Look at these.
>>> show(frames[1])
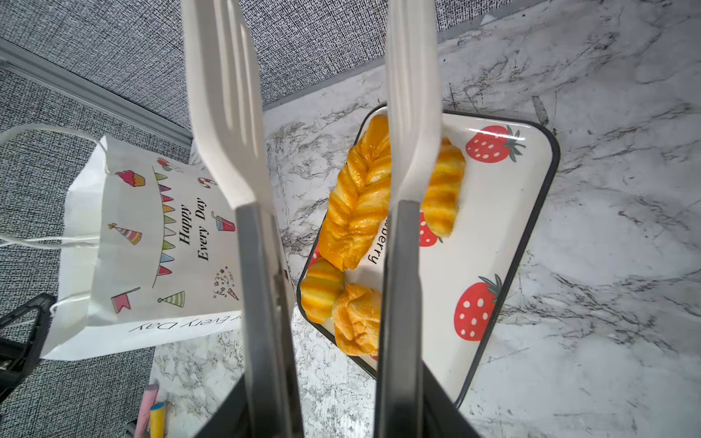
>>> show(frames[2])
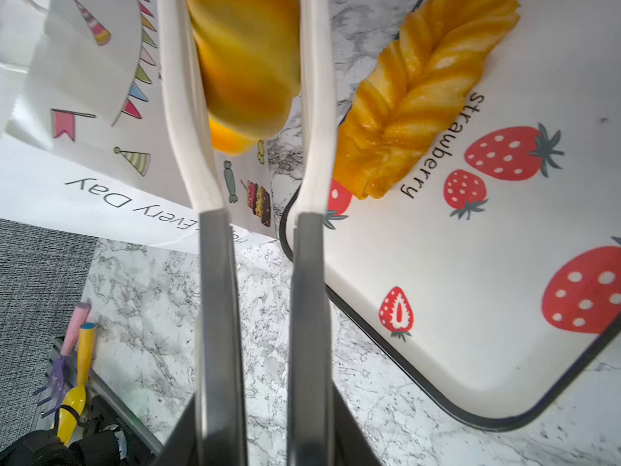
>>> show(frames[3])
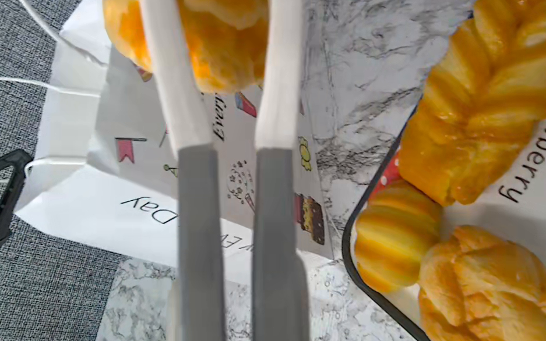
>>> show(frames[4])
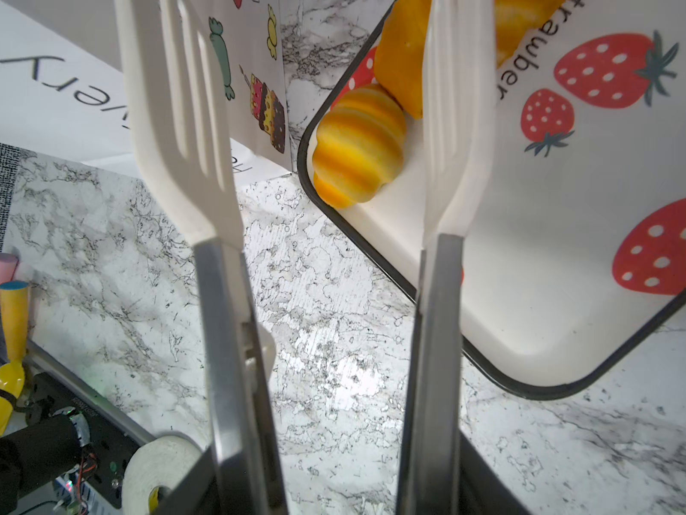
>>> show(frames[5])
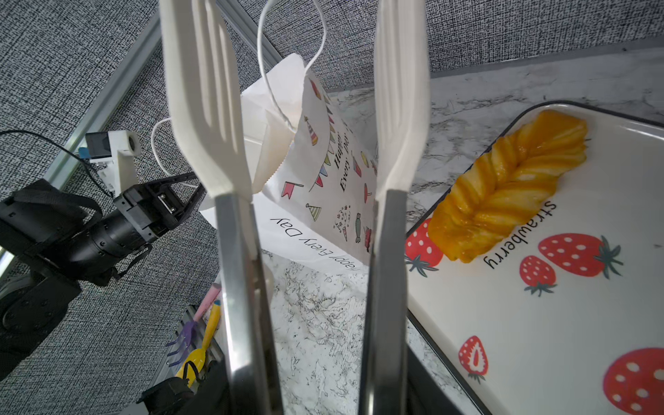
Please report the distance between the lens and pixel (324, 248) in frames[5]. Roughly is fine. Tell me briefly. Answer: Depth: 303 millimetres.
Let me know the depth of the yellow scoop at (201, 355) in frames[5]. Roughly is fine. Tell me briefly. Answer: Approximately 556 millimetres.
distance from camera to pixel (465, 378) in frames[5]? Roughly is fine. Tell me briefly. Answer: Its depth is about 272 millimetres.
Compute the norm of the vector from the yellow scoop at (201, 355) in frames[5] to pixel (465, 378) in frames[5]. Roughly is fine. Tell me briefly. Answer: My estimate is 561 millimetres.
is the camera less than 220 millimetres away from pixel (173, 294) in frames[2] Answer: No
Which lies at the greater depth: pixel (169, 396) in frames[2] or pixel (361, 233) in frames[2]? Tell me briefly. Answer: The farther one is pixel (169, 396) in frames[2].
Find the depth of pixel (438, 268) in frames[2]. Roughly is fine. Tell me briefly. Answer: 279 millimetres or so.
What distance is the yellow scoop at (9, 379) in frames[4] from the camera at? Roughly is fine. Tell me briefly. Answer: I'd say 397 millimetres.
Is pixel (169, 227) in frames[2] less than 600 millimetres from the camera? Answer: Yes
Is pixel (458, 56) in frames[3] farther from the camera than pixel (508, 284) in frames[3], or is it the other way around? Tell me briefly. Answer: Farther: pixel (458, 56) in frames[3]
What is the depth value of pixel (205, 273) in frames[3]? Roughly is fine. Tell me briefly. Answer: 69 millimetres or so.
